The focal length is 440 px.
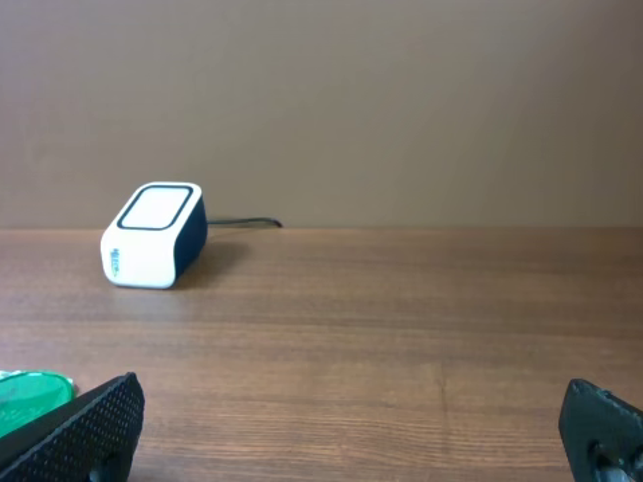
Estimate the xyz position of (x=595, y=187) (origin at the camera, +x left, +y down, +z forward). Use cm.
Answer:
(-38.0, -7.5, 57.6)

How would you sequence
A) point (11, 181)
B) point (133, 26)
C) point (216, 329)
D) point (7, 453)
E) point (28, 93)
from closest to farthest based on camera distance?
point (7, 453) → point (216, 329) → point (133, 26) → point (28, 93) → point (11, 181)

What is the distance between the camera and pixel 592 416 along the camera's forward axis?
79mm

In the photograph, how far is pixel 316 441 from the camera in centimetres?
30.6

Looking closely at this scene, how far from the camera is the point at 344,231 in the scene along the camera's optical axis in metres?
0.625

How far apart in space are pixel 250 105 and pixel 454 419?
451mm

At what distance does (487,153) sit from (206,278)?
15.68 inches

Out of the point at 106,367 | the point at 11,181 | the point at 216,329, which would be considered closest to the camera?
the point at 106,367

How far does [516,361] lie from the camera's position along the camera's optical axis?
0.364 m

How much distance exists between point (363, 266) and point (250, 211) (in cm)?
20.7

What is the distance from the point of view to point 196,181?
2.088ft

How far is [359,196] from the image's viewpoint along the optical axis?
62.0cm

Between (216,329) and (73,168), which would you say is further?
(73,168)

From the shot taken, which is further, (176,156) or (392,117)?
(176,156)

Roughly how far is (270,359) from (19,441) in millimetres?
329

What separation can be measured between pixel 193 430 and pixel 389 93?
1.441 ft

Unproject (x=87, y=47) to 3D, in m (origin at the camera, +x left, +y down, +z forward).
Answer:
(0.296, -0.246, 0.570)

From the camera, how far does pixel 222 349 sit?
1.326ft

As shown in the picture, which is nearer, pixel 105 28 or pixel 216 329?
pixel 216 329

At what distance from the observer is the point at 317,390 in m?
0.350

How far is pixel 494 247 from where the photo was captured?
56.0cm

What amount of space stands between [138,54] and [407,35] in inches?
13.37

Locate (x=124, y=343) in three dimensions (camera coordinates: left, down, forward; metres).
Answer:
(0.185, 0.096, 0.422)
